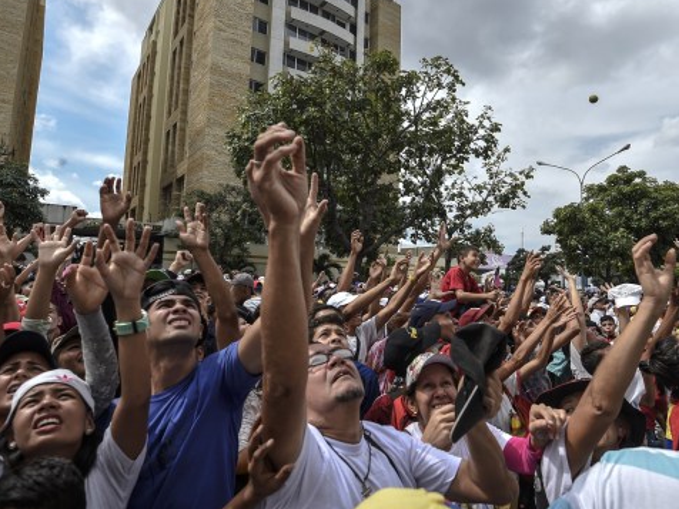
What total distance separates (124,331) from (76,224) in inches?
78.2

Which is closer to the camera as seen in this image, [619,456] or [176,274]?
[619,456]

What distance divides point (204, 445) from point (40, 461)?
60cm

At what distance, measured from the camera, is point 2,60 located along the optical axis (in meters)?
29.2

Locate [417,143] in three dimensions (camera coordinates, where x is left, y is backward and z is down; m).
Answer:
(-2.47, -16.48, -3.52)

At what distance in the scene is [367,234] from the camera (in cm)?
1739

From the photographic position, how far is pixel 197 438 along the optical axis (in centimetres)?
217

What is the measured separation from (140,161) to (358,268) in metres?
34.7

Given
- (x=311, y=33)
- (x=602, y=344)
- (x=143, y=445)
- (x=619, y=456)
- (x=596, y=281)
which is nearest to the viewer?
(x=619, y=456)

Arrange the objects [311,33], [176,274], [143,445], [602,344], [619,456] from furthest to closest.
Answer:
[311,33]
[176,274]
[602,344]
[143,445]
[619,456]

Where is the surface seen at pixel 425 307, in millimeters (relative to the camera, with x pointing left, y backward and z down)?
(-751, -4540, 456)

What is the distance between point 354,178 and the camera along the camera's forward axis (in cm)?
1681

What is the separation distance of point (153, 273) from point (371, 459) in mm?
2344

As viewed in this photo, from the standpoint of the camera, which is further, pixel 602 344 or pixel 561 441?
pixel 602 344

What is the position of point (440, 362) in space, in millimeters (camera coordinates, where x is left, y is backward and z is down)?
(-496, -2577, 532)

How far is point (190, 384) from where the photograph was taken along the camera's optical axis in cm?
236

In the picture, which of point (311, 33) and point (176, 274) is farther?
point (311, 33)

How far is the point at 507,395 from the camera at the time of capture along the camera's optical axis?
348 cm

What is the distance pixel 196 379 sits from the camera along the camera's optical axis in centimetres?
234

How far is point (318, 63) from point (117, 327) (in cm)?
1586

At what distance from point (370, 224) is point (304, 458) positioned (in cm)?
1562

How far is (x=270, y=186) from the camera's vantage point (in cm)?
177

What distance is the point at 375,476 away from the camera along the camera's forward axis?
1.98 meters
